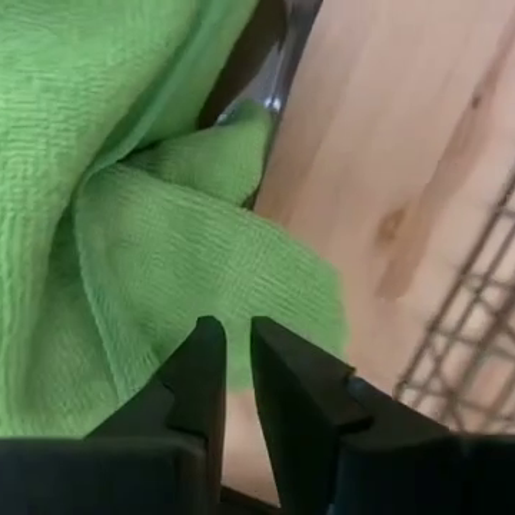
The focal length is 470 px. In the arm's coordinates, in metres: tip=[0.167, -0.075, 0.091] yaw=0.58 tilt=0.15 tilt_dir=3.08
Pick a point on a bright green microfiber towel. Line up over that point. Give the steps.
Bright green microfiber towel: pixel (9, 172)
Spot straight below the gripper: (235, 309)
Gap right in the picture: about -0.054 m
Gap up in the picture: about 0.039 m
Picture right, in the arm's axes = (cos(yaw), sin(yaw)) = (cos(0.58), sin(0.58)) = (0.836, 0.548)
Picture up, in the arm's axes = (-sin(yaw), cos(yaw)) = (-0.548, 0.836)
Move = gap right * picture right + gap up * picture up = -0.054 * (0.836, 0.548) + 0.039 * (-0.548, 0.836) = (-0.067, 0.003) m
Target = tip + move = (0.167, -0.075) + (-0.067, 0.003) = (0.100, -0.072) m
Length of the move = sqrt((-0.067)^2 + 0.003^2) = 0.067 m
Already lined up (within 0.02 m)? 0.067 >= 0.02, so no
